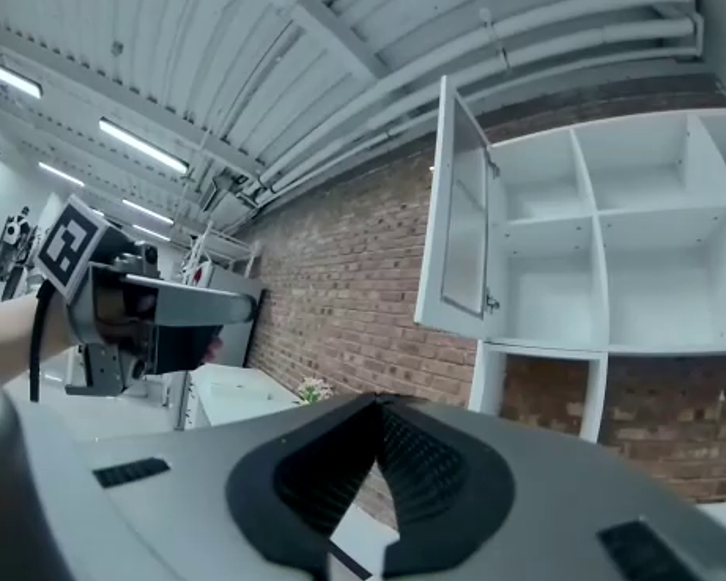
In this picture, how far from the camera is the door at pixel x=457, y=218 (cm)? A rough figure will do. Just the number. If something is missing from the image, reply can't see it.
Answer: 45
